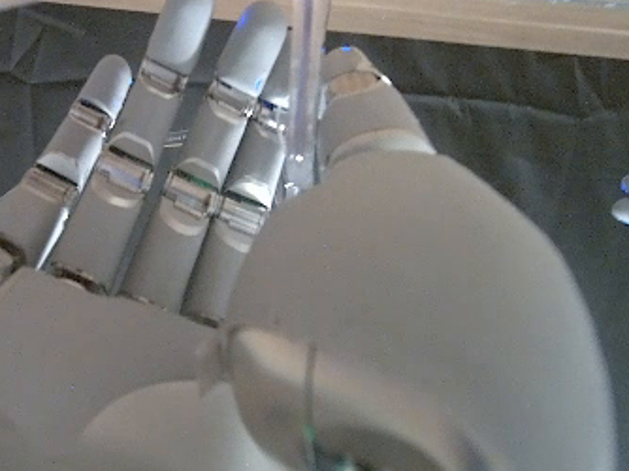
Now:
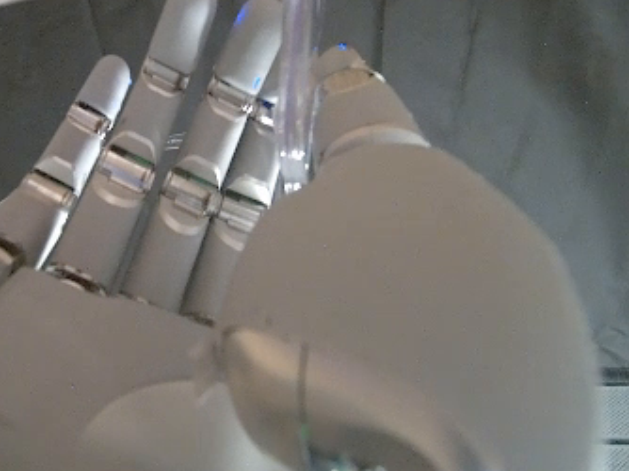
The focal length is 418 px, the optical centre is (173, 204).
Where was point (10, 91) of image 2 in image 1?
out of view
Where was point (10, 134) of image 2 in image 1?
out of view
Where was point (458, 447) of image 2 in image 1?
on the gripper
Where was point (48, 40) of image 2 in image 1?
out of view
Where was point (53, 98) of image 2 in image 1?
out of view
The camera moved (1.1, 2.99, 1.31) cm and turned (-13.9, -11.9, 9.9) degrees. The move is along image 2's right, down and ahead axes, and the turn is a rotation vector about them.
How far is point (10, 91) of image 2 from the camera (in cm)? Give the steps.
Same point in image 1: out of view, so can't triangulate
Depth ≈ 65.9 cm
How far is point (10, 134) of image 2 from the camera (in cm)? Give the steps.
Same point in image 1: out of view, so can't triangulate
Depth ≈ 69.7 cm
